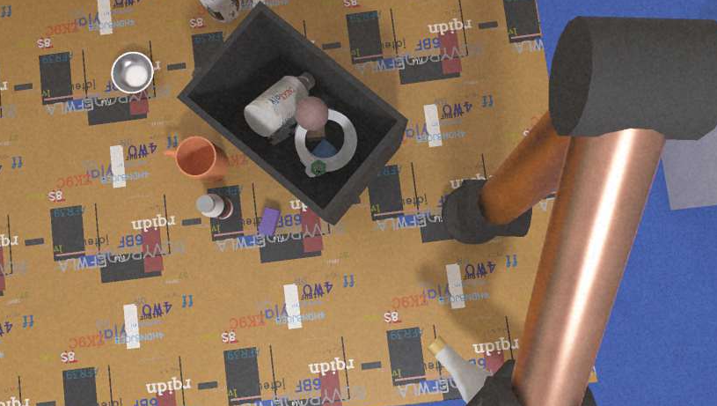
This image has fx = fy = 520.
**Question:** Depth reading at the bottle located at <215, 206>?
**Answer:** approx. 91.1cm

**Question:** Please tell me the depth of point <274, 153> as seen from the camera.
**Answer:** approx. 100.9cm

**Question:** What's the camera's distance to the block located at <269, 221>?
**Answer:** approx. 97.6cm

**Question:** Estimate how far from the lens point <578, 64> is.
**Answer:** approx. 36.8cm

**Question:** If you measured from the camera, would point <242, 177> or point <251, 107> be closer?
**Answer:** point <251, 107>

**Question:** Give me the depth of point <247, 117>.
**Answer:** approx. 88.4cm

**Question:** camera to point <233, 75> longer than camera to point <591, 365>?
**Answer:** yep

